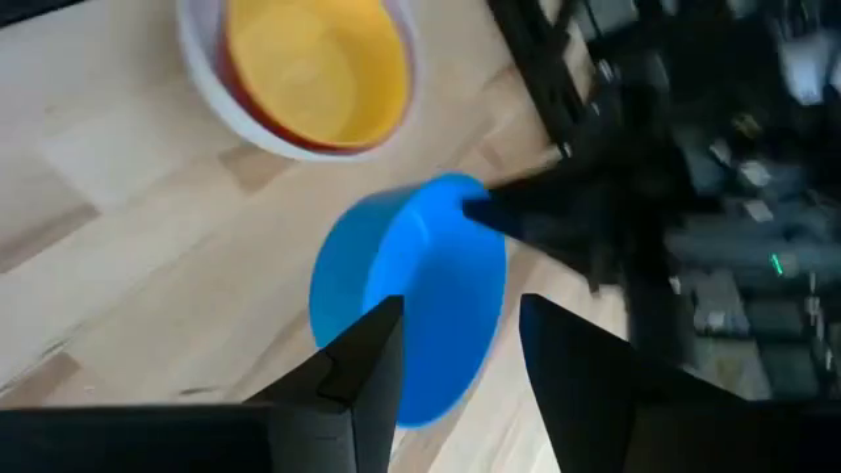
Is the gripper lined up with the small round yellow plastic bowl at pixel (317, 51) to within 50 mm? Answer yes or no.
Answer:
no
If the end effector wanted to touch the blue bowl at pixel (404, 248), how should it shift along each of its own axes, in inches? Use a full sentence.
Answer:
In the end effector's own frame, reaching the blue bowl at pixel (404, 248) takes a move of 0.9 in left, 1.2 in down and 4.7 in forward.
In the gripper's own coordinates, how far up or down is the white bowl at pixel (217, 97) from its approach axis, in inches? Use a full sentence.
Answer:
For the arm to point straight at the white bowl at pixel (217, 97), its up/down shift in the gripper's frame is 1.8 in up.
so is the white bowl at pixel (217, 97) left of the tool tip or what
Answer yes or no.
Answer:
yes
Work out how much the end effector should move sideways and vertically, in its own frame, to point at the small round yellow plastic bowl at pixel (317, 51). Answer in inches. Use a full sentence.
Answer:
To center the small round yellow plastic bowl at pixel (317, 51) on the tool axis, the gripper moves 3.6 in left and 2.9 in up.
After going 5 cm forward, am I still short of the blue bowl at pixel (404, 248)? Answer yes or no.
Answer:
yes
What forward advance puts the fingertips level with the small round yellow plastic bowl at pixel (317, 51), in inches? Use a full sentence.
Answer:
Along where the gripper points, the separation between its tips and the small round yellow plastic bowl at pixel (317, 51) is 9.2 in.
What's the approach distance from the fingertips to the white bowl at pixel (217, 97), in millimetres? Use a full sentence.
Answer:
Depth-wise, along the approach, the white bowl at pixel (217, 97) lies in front of the fingers by 151 mm.
